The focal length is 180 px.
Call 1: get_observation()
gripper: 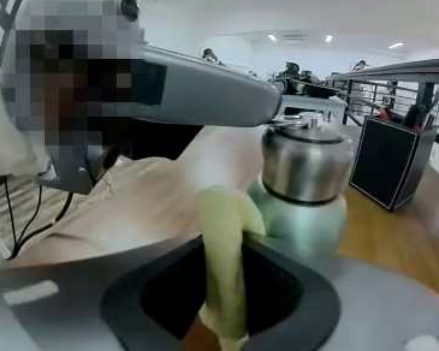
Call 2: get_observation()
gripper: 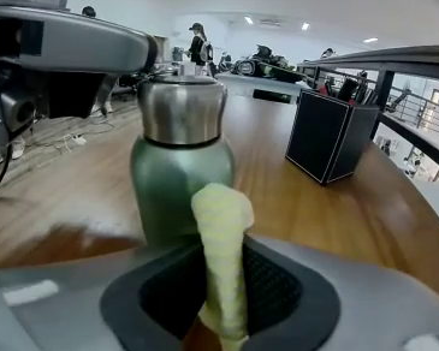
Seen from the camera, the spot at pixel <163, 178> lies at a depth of 10 centimeters.
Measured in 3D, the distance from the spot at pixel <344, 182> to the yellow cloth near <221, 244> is 25 centimeters.
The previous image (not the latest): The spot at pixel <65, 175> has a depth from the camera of 12 centimeters.
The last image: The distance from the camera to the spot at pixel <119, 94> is 366 centimeters.
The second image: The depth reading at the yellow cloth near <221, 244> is 9 centimeters.
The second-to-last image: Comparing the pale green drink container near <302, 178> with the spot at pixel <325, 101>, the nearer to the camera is the pale green drink container near <302, 178>.
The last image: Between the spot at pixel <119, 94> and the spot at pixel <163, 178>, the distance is 461 centimeters.
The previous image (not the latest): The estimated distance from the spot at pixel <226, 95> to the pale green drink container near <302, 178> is 7 centimeters.
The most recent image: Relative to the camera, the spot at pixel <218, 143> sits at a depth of 11 centimeters.
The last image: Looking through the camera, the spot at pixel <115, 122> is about 246 centimeters away.
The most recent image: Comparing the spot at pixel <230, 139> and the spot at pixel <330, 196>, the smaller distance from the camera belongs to the spot at pixel <330, 196>.
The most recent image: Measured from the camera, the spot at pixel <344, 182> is 25 centimeters away.
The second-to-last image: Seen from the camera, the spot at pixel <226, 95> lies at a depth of 10 centimeters.
